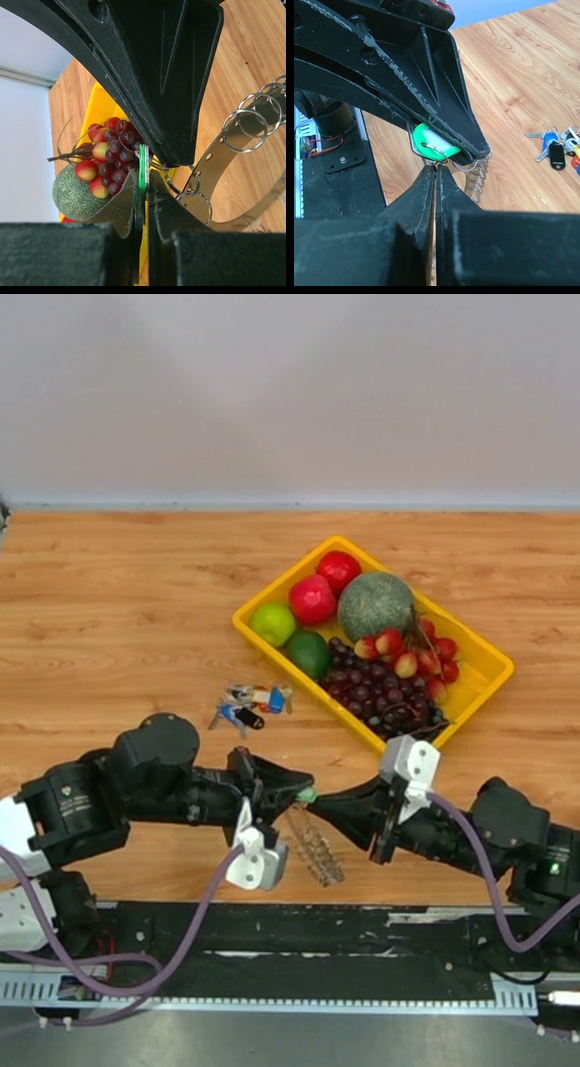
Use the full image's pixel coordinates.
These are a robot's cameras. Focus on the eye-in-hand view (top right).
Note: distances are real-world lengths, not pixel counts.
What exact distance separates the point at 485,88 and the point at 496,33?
219mm

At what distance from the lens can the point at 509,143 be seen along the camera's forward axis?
0.432 m

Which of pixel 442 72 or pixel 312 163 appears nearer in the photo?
pixel 442 72

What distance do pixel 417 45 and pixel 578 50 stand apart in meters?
0.571

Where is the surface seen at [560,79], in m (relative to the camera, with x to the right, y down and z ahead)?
(0.253, -0.130, 0.522)

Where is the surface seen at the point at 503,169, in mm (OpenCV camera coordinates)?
(105, 40, 401)

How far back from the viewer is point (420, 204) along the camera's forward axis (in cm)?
8.7

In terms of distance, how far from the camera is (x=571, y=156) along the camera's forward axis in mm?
402

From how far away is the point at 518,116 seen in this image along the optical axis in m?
0.468

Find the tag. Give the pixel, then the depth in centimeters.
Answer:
(434, 142), 13.9 centimeters

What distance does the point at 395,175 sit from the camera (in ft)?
1.349

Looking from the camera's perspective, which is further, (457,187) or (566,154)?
(566,154)

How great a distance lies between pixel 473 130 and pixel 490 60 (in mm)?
486

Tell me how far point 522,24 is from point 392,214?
728 millimetres

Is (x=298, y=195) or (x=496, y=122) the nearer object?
(x=298, y=195)

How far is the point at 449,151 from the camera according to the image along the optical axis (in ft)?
0.460

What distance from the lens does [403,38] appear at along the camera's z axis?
0.470ft

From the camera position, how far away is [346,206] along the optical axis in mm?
379
